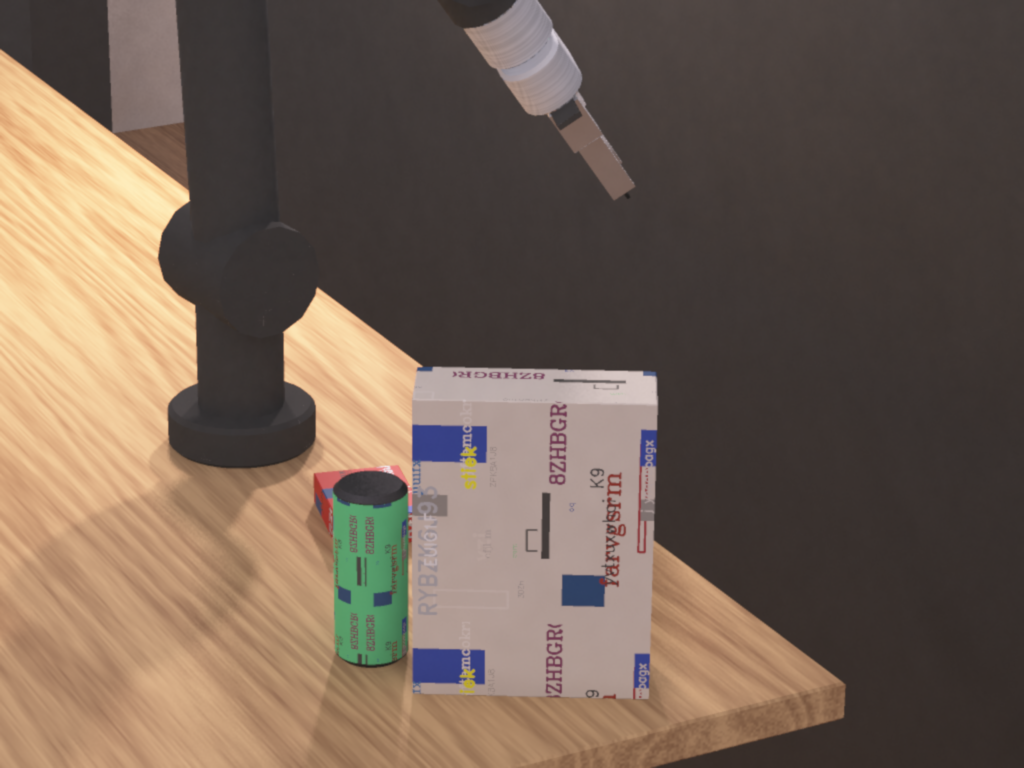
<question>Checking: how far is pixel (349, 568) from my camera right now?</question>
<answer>Relative to the camera, pixel (349, 568) sits at a depth of 2.21 meters.</answer>
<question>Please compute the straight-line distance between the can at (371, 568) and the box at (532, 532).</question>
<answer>Straight-line distance, the can at (371, 568) to the box at (532, 532): 0.13 meters.</answer>
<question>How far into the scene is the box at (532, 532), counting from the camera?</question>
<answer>The box at (532, 532) sits 2.16 meters from the camera.</answer>
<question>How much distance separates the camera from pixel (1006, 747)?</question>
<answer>Pixel (1006, 747) lies at roughly 2.68 meters from the camera.</answer>
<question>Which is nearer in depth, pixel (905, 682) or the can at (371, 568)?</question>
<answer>Looking at pixel (905, 682) and the can at (371, 568), what sits nearer the lens is the can at (371, 568).</answer>
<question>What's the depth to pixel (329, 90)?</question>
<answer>From the viewpoint of this photo, pixel (329, 90) is 3.72 meters away.</answer>
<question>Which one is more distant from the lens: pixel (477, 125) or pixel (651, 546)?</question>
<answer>Comparing pixel (651, 546) and pixel (477, 125), the more distant object is pixel (477, 125).</answer>
